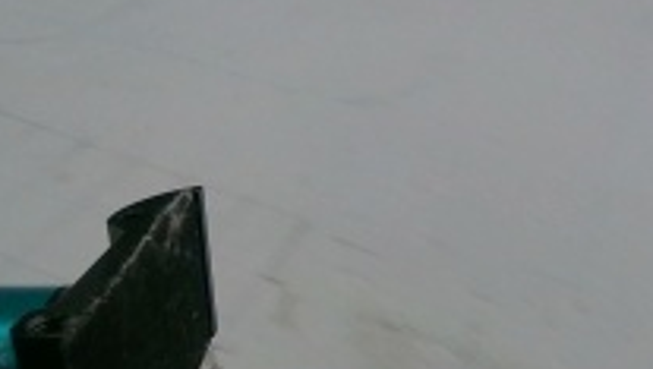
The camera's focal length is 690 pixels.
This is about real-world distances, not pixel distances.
- the spot at (250, 298) to the spot at (522, 313) straight line: 6.8 centimeters
- viewer distance to the spot at (222, 288): 17.3 centimeters
- farthest of the spot at (64, 269) and the spot at (317, 124): the spot at (317, 124)
- range to the spot at (55, 250): 18.3 centimeters
- camera depth of the spot at (474, 228): 19.3 centimeters
